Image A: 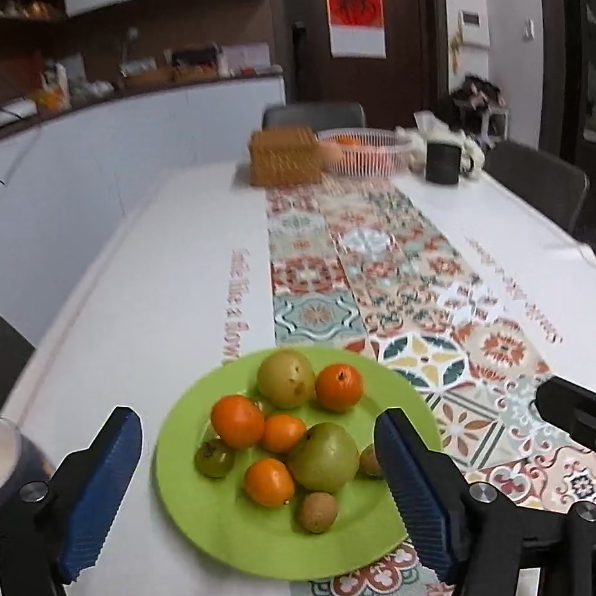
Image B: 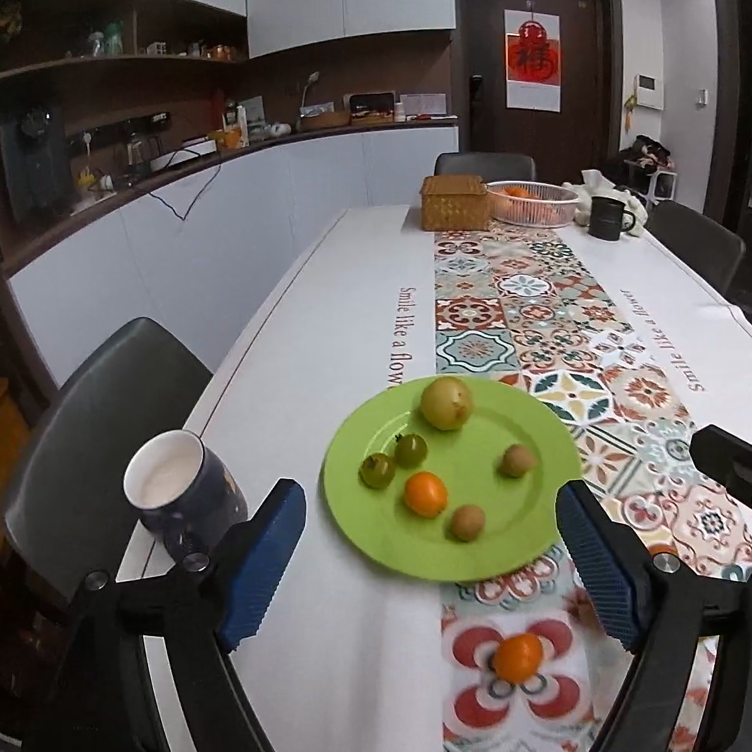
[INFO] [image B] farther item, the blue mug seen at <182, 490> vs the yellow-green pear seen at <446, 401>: the yellow-green pear
